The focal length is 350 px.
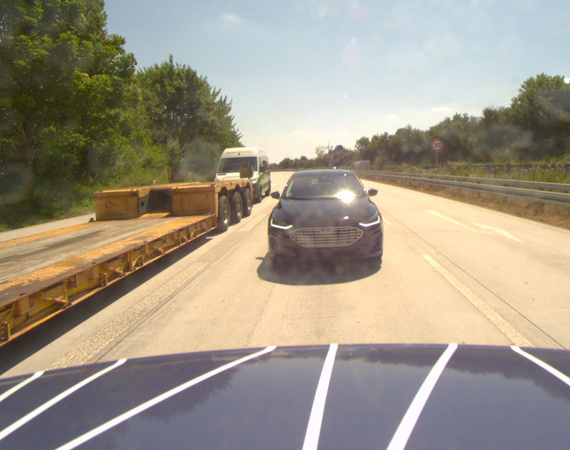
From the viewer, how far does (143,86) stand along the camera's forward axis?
124 ft

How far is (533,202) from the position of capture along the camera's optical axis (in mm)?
8906

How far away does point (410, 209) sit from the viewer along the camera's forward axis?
479 inches

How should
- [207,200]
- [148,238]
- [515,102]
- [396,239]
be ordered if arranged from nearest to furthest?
[148,238] → [396,239] → [207,200] → [515,102]

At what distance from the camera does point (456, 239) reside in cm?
722

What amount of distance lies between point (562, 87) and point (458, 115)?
24827 millimetres

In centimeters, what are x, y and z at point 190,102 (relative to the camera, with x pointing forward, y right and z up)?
(3553, -923, 1238)

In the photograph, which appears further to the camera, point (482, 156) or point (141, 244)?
point (482, 156)

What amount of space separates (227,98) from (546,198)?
4048cm

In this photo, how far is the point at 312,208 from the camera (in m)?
5.79

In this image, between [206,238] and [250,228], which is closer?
[206,238]

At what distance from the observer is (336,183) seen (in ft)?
21.2

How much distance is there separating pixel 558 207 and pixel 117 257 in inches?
366

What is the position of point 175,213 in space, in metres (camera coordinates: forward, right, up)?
(8.35, -2.38, 0.32)

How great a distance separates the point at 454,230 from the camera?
814 centimetres

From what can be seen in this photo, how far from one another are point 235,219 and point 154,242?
388 cm

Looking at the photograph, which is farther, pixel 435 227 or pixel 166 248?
pixel 435 227

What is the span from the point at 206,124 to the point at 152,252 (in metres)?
33.4

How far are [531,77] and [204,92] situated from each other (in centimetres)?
3493

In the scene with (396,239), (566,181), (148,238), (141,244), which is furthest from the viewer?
(566,181)

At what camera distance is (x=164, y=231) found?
23.6ft

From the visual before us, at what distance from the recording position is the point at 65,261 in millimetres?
5254

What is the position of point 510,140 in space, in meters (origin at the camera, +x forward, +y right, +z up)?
(37.60, 26.81, 9.81)
